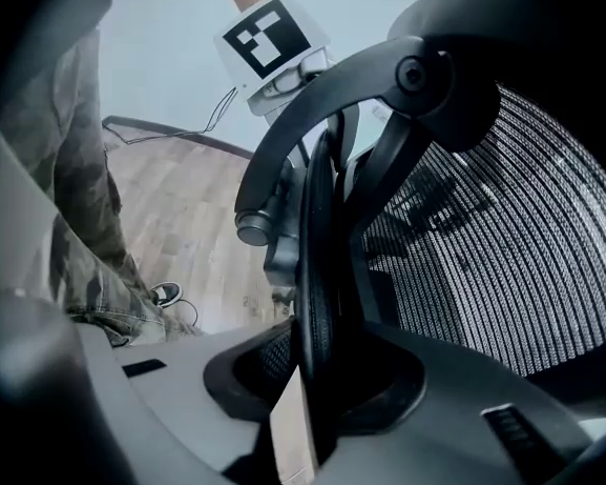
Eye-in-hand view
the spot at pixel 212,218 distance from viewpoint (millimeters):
1026
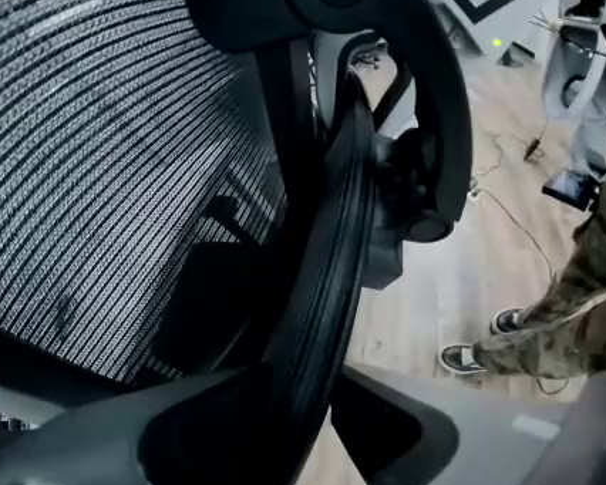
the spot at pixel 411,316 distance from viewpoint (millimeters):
840
